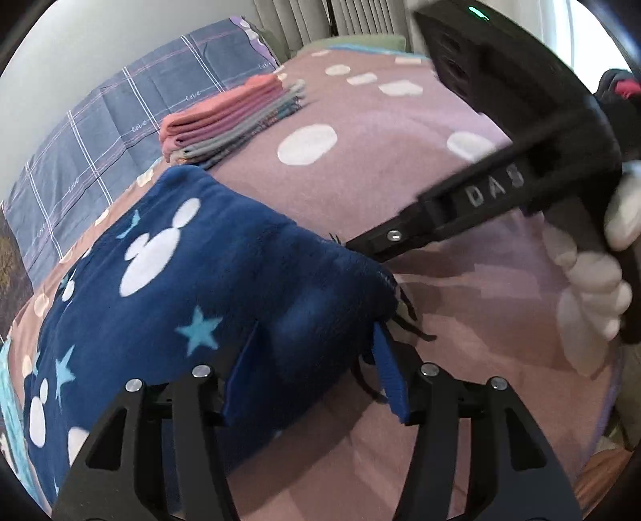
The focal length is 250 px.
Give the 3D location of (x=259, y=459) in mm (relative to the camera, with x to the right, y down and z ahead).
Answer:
(-34, 116, 106)

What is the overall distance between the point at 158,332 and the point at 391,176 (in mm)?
208

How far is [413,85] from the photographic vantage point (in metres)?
0.337

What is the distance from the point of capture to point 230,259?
0.419ft

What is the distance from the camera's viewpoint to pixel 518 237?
0.144 meters

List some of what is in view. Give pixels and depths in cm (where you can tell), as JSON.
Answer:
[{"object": "blue plaid pillow", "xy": [100, 140]}, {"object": "folded navy fleece garment", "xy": [168, 289]}, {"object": "pink bedspread", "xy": [401, 180], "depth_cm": 19.3}]

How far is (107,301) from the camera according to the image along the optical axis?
141 millimetres

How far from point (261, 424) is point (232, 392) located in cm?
3.9

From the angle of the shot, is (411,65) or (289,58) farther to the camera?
(289,58)

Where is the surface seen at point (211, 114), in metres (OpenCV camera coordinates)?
(-0.139, -0.190, 0.259)

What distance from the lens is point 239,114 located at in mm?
277

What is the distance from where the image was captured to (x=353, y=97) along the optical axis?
0.326 meters

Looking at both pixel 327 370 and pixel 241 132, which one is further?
pixel 241 132

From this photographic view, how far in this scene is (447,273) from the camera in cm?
14.6

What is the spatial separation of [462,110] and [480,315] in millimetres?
305

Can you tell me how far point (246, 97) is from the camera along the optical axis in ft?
0.916

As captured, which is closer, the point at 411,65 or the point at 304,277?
the point at 304,277

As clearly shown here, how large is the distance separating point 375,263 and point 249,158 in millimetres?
229
